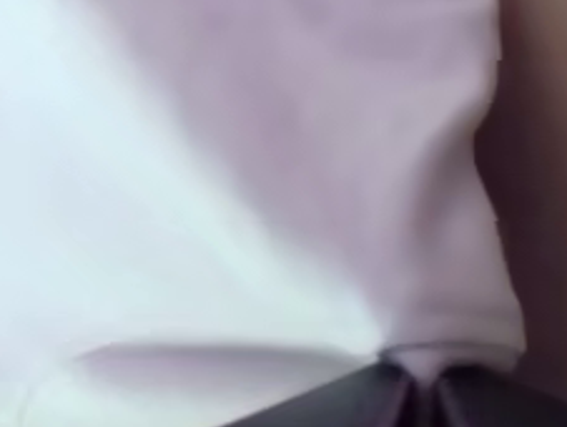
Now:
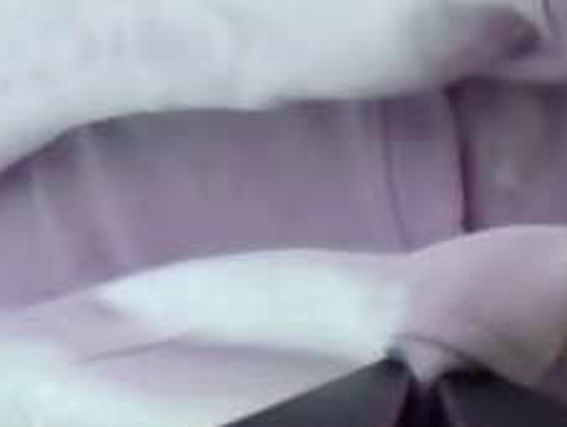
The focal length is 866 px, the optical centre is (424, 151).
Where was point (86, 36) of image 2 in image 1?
out of view
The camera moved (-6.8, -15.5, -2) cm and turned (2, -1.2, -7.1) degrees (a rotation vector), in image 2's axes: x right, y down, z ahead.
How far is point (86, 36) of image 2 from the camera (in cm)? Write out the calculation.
Same point in image 1: out of view, so can't triangulate
Depth by eye: about 23.8 cm
